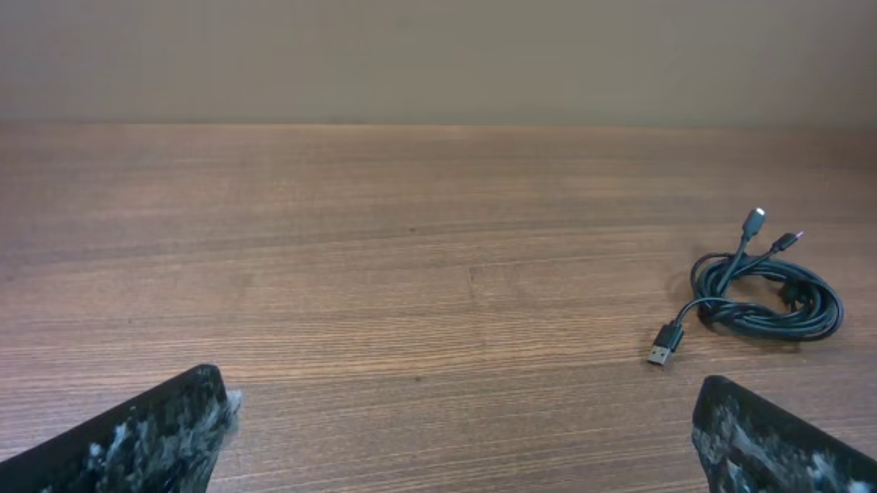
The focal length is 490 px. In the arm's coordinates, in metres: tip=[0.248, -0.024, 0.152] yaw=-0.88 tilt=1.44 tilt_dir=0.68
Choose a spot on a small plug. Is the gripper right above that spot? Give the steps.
Small plug: pixel (670, 333)
Spot straight below the gripper: below the picture
Error right in the picture ~ 0.144 m
Error up in the picture ~ 0.171 m
Picture right, in the arm's axes = (cos(yaw), sin(yaw)) = (cos(-0.88), sin(-0.88)) = (0.637, -0.771)
Picture up, in the arm's axes = (-sin(yaw), cos(yaw)) = (0.771, 0.637)
Move = error right * picture right + error up * picture up = 0.144 * (0.637, -0.771) + 0.171 * (0.771, 0.637) = (0.224, -0.002) m
Target = tip + move = (0.248, -0.024) + (0.224, -0.002) = (0.472, -0.026) m
Length of the move = sqrt(0.224**2 + (-0.002)**2) = 0.224 m
Lined up (within 0.02 m)? 0.224 >= 0.02, so no
